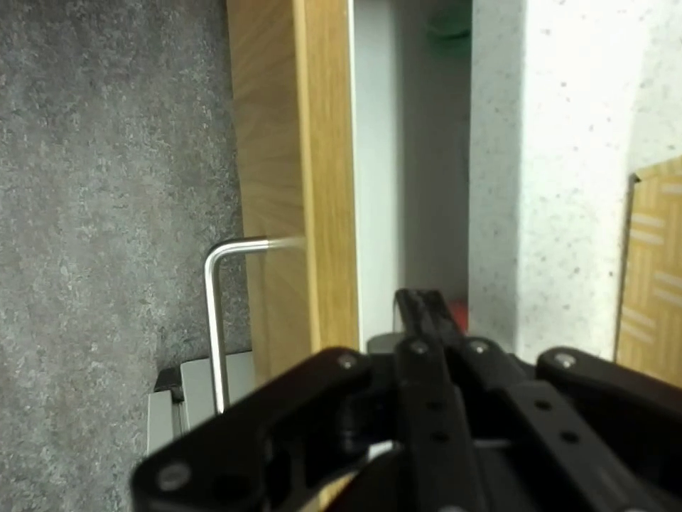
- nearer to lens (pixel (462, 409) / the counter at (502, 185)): Pixel (462, 409).
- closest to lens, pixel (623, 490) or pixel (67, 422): Pixel (623, 490).
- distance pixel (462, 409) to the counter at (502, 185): 9.6 cm.
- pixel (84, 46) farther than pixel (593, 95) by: 72.2 cm.
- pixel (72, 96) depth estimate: 89.3 cm.
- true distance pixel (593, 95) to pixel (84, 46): 94.5 cm.
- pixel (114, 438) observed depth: 101.3 cm.
